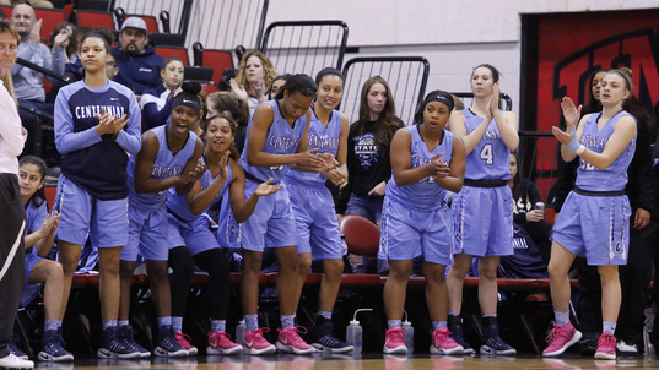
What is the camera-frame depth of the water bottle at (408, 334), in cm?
1564.5
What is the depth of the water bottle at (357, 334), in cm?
1535.9
